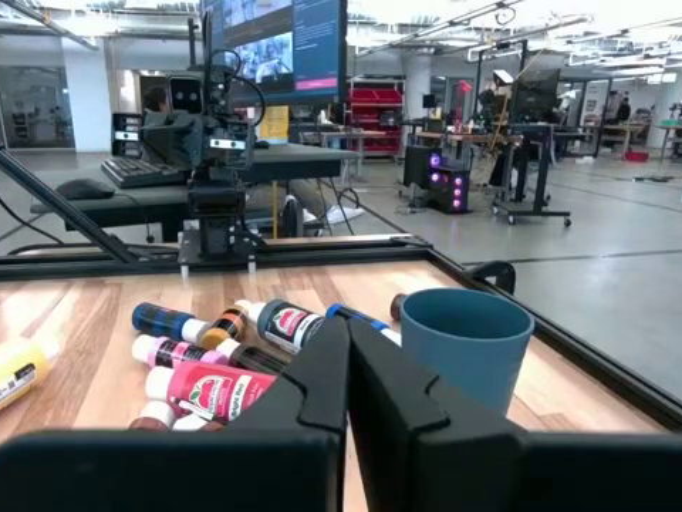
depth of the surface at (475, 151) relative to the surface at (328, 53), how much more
471 cm.
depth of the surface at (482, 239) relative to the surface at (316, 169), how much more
277 cm.
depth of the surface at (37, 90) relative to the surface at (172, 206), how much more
378 cm.
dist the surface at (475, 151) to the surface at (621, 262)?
254 cm.
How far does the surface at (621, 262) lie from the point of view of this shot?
357 cm.
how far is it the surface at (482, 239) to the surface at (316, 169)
304 cm.
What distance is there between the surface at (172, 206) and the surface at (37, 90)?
509 cm.
